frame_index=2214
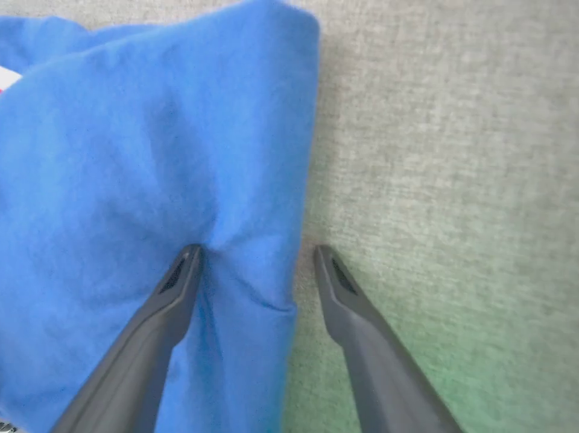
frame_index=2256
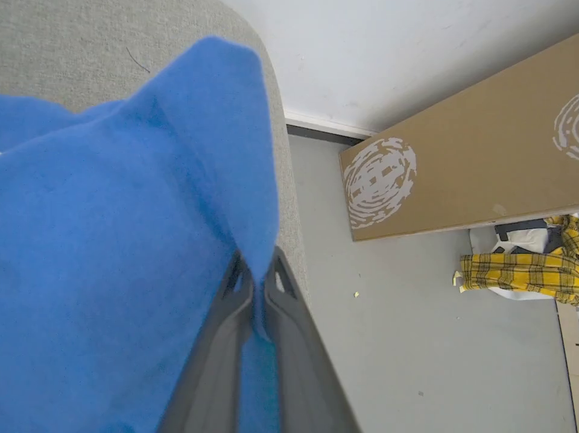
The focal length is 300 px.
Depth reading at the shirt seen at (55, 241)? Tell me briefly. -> 0.12 m.
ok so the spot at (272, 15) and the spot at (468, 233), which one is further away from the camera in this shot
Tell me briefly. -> That's the spot at (468, 233).
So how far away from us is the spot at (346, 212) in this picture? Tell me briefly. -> It's about 0.79 m away.
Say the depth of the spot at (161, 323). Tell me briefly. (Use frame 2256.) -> The spot at (161, 323) sits about 0.13 m away.
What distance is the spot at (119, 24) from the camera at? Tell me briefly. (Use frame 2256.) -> I'd say 0.21 m.
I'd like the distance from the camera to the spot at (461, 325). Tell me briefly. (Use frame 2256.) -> About 0.94 m from the camera.
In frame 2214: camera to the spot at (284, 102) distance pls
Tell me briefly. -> Roughly 0.08 m from the viewpoint.
